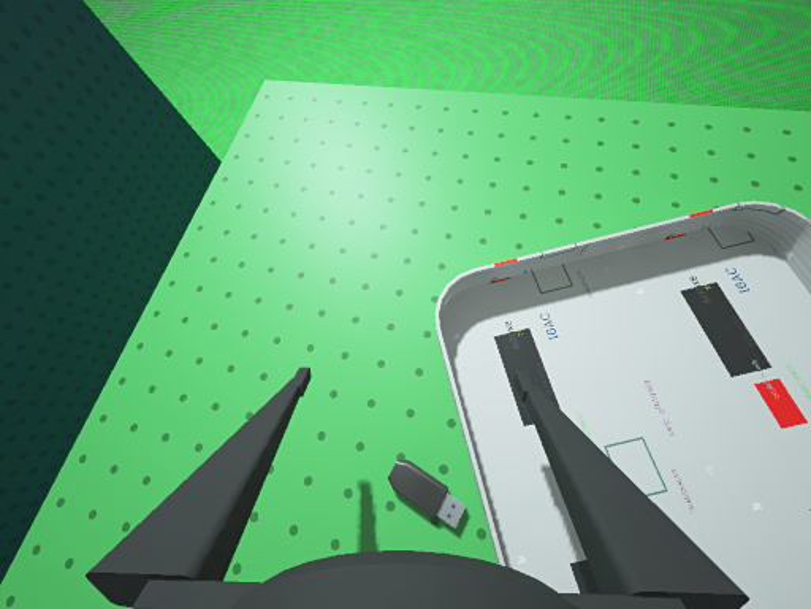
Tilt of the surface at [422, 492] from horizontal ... 0 deg
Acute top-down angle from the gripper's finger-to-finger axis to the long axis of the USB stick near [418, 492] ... 30 deg
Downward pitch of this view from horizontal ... 69 deg
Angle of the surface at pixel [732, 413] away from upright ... 90 deg
